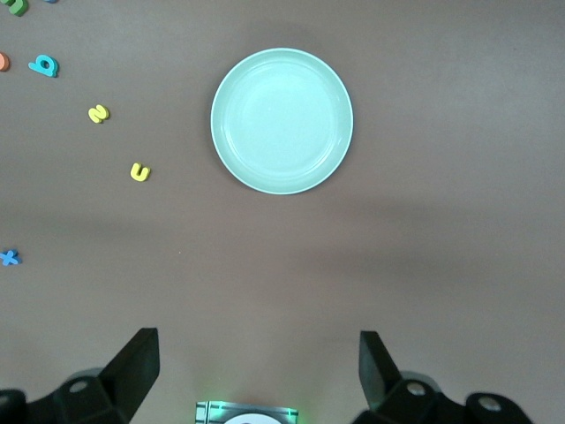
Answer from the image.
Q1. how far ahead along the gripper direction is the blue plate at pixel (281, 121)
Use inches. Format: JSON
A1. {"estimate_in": 13.8}

